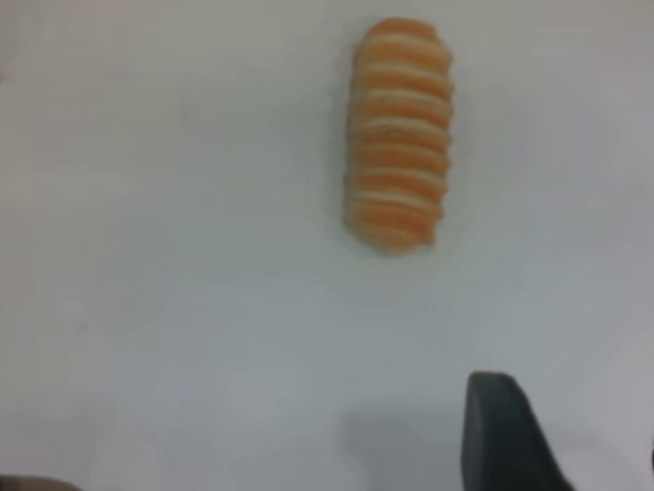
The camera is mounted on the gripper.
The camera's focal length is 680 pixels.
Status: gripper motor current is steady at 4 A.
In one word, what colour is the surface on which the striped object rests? White
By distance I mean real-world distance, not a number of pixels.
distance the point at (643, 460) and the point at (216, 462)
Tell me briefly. Roughly 9.6 inches.
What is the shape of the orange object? Elongated with rounded ends
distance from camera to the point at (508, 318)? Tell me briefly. Around 16.3 inches.
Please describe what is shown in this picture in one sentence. An orange object with pale ridges across it lies on a plain white surface, with a dark gripper finger visible at the lower edge.
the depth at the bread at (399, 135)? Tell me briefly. That's 15.5 inches.
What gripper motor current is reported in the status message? 4 A
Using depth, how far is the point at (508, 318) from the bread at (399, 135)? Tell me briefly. I get 5.0 inches.
